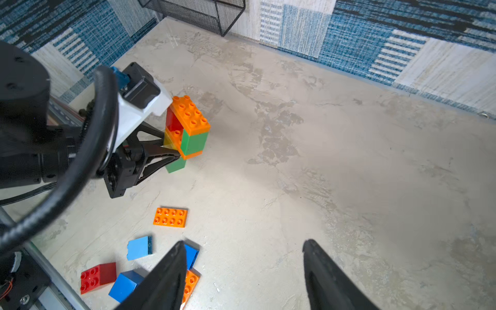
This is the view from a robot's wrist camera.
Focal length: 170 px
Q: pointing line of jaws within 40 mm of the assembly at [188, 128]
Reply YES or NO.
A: NO
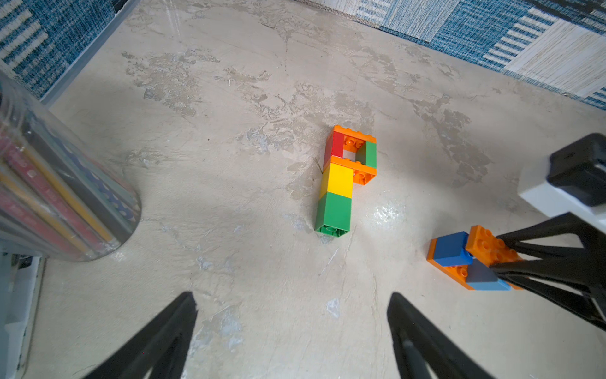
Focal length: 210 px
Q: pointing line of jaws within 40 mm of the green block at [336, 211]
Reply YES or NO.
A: NO
